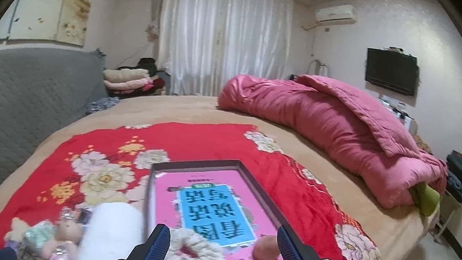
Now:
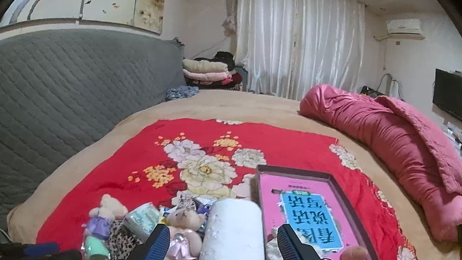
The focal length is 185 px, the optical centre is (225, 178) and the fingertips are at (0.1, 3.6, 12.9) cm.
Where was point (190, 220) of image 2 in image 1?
[66, 231]
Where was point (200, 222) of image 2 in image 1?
[79, 232]
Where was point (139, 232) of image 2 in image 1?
[35, 250]
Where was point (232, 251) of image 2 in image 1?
[94, 259]
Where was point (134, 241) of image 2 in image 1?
out of view
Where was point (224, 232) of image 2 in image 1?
[90, 239]
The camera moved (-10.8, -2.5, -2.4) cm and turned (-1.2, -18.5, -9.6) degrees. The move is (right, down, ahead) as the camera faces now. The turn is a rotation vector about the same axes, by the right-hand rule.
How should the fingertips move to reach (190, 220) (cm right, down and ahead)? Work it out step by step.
Match in image 1: (66, 231)
Lens distortion: too large to triangulate
Depth by eye: about 25.9 cm
Right of the camera: about -5.0 cm
Down from the camera: about 6.2 cm
From the fingertips = (right, down, depth) - fingertips = (-5.0, 6.2, 25.9) - (0.1, 3.6, 12.9) = (-5.1, 2.6, 13.0) cm
If I closed now, would that point be between the fingertips? no
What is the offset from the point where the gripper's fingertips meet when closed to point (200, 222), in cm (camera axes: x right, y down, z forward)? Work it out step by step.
Match in image 1: (79, 232)
Lens distortion: too large to triangulate
Depth by eye: about 27.6 cm
Right of the camera: about -3.8 cm
Down from the camera: about 6.8 cm
From the fingertips = (right, down, depth) - fingertips = (-3.8, 6.8, 27.6) - (0.1, 3.6, 12.9) = (-3.9, 3.2, 14.7) cm
If I closed now, would that point be between the fingertips? no
